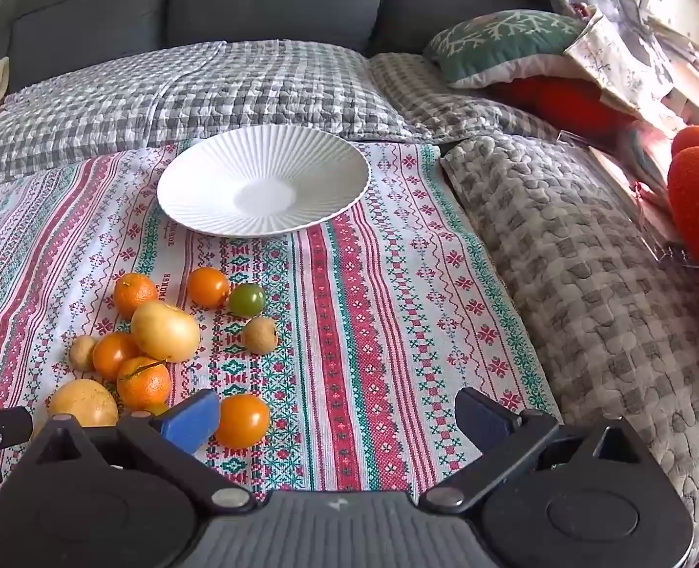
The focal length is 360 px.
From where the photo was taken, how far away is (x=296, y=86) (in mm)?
474

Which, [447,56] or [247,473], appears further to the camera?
[447,56]

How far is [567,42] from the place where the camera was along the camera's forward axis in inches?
15.81

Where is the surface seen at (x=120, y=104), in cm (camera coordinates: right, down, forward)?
(-33.4, -27.4, 41.3)

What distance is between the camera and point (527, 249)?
1.050ft

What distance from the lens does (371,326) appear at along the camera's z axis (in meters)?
0.27

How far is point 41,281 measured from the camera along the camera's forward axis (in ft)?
0.84

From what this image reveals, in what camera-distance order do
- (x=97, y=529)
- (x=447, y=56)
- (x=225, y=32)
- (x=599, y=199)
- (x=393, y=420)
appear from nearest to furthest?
1. (x=97, y=529)
2. (x=393, y=420)
3. (x=599, y=199)
4. (x=447, y=56)
5. (x=225, y=32)

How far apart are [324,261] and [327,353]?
0.09m

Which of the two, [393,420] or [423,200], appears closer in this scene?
[393,420]

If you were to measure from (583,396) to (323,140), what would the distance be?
0.37 m

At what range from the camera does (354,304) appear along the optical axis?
28.6 cm

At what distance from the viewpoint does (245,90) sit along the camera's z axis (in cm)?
45.3

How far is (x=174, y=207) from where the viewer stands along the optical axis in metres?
0.30

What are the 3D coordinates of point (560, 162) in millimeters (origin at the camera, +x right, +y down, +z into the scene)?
(262, -155, 382)

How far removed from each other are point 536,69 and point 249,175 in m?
0.47

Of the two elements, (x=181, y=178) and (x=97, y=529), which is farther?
(x=181, y=178)

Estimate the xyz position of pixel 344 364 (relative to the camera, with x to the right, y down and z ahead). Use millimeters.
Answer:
(-3, 55, 249)

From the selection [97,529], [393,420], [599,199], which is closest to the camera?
[97,529]

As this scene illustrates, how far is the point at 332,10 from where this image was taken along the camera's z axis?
0.70 metres

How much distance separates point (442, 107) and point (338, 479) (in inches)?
19.34

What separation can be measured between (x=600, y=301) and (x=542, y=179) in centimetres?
16.3

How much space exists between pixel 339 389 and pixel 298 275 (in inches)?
4.28
